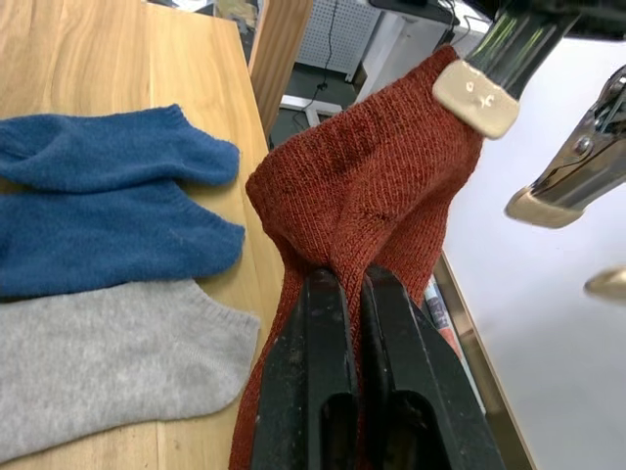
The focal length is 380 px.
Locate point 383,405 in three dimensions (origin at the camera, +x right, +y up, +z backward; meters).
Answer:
(0.011, -0.028, -0.062)

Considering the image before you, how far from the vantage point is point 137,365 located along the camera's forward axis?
0.719 feet

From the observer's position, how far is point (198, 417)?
0.721 feet

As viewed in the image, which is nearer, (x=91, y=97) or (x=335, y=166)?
(x=335, y=166)

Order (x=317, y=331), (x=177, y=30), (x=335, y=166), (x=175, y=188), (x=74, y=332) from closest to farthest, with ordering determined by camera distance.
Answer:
1. (x=317, y=331)
2. (x=335, y=166)
3. (x=74, y=332)
4. (x=175, y=188)
5. (x=177, y=30)

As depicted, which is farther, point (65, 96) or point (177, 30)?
point (177, 30)

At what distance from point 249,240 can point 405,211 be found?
0.703 feet

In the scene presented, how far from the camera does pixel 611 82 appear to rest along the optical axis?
11.8 cm

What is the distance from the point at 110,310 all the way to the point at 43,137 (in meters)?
0.145

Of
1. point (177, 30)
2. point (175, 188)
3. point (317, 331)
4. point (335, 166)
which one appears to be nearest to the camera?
point (317, 331)

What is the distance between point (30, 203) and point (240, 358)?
167 mm

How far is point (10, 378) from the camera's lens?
0.194 metres

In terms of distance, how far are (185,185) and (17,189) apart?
111mm

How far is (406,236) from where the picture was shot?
0.372 ft

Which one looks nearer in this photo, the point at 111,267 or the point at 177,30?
the point at 111,267

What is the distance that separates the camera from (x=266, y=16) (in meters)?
0.402

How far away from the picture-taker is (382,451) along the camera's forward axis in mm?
65

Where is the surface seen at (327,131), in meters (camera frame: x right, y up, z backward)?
(0.004, 0.027, -0.103)

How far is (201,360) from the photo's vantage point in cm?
23.4

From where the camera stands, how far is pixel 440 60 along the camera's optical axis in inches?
4.07

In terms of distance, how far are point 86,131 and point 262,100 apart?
23.1 centimetres

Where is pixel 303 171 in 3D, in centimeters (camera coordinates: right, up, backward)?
(-0.3, 1.6, -10.3)
